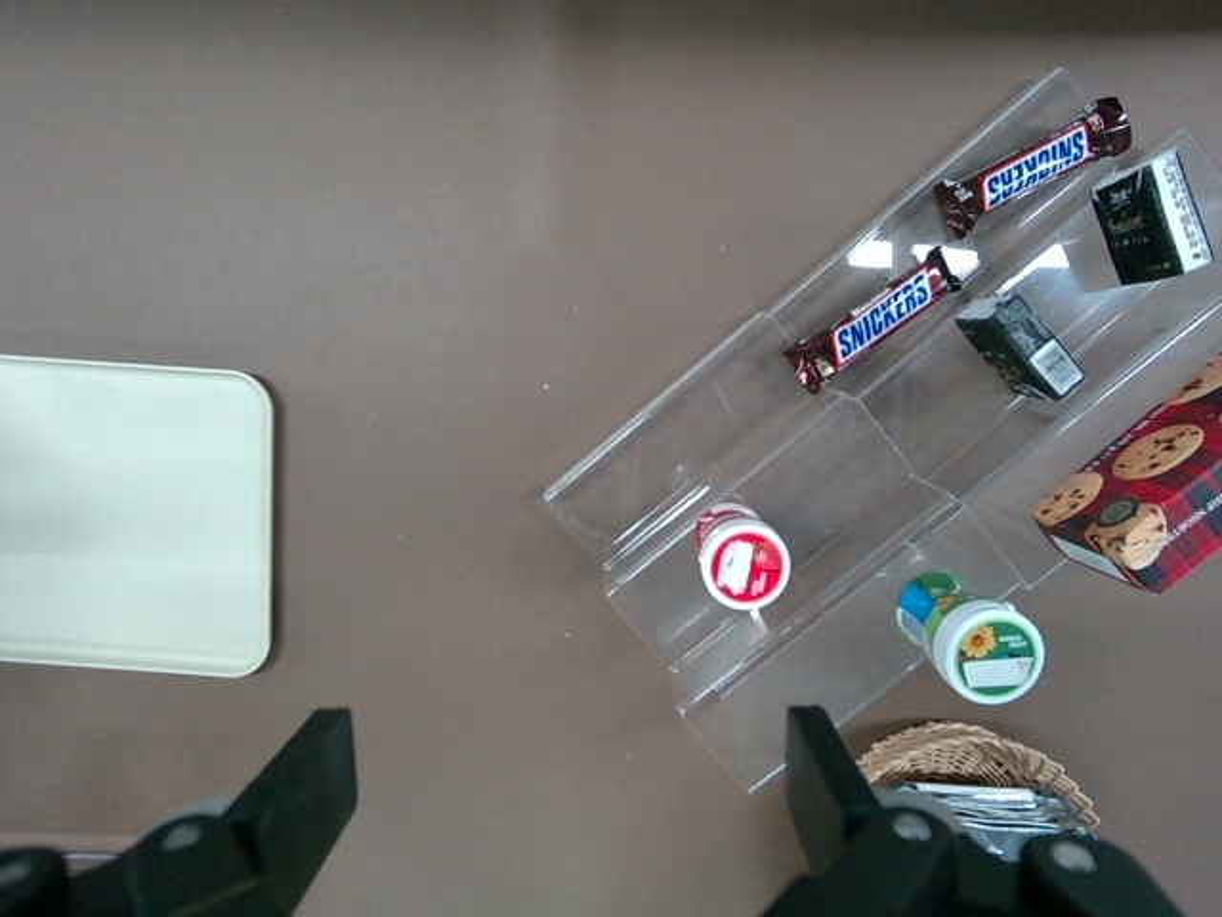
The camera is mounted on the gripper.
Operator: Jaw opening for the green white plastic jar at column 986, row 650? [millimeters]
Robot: Something like 46 mm.
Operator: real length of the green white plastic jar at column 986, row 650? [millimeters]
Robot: 81 mm or so.
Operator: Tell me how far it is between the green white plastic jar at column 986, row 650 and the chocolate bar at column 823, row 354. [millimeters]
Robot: 225 mm or so.
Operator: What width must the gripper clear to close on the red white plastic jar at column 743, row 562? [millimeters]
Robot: I'd estimate 46 mm.
